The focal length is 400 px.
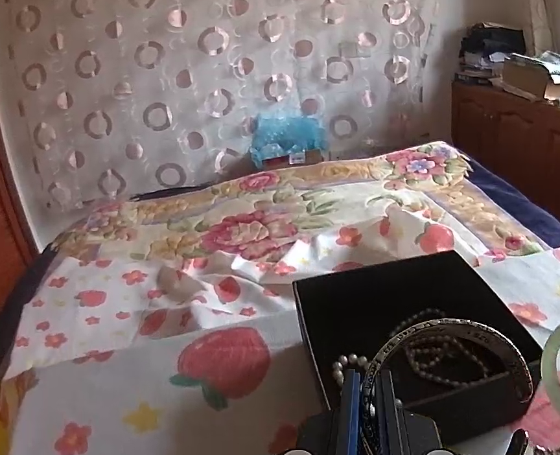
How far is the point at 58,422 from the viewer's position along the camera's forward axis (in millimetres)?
258

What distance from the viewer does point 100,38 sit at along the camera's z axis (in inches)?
65.80

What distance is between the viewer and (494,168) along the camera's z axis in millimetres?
1827

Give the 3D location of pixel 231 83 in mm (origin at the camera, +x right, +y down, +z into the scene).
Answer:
(-268, -718, 1912)

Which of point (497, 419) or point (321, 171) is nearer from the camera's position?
point (497, 419)

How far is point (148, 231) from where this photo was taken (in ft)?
3.889

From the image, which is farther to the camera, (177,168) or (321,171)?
(177,168)

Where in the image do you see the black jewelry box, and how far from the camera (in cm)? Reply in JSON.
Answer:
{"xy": [369, 299], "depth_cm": 28.3}

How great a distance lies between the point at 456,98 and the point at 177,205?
1.648 metres

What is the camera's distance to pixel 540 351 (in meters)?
0.178

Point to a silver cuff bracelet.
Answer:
[456,330]

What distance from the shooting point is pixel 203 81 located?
187.4 cm

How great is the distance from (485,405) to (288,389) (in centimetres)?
13.6

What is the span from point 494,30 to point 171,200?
1.799 metres

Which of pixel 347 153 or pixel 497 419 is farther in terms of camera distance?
pixel 347 153

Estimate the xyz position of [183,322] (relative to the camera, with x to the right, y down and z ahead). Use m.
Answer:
(-0.169, 0.155, 0.653)

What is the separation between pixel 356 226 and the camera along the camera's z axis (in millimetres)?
995

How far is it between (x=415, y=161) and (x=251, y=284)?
2.691 ft

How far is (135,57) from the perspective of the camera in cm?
175.1
